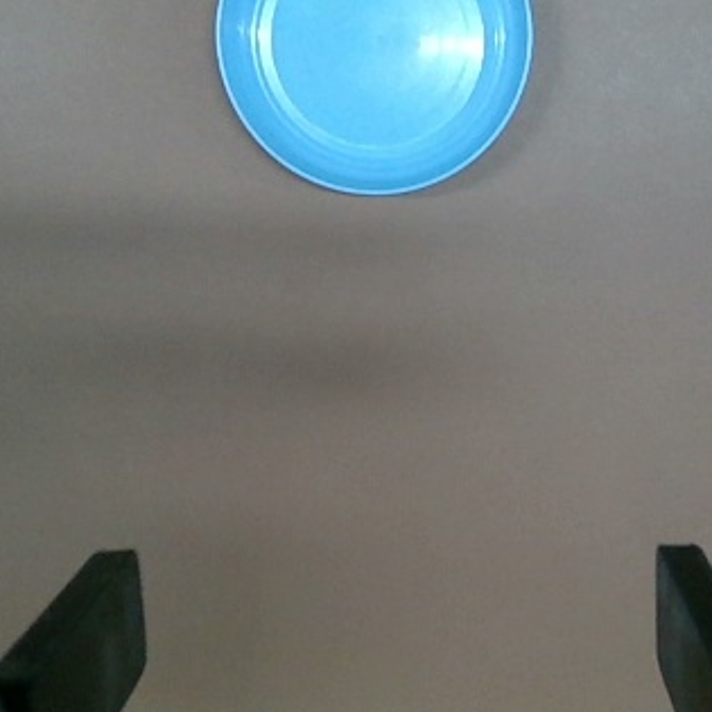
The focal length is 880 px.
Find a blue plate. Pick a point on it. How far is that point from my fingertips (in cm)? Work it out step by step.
Where the fingertips would meet: at (401, 559), depth: about 16.4 cm
Blue plate: at (374, 32), depth: about 56.2 cm
Ahead = object depth - fingertip depth = 56.2 - 16.4 = 39.8 cm
Right of the fingertips: about -4.4 cm
Down from the fingertips: about -19.3 cm
Distance = sqrt(ahead^2 + right^2 + down^2) = sqrt(39.8^2 + (-4.4)^2 + (-19.3)^2) = 44.5 cm
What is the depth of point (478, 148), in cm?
55.1
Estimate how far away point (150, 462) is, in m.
0.614
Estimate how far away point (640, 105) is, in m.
0.567
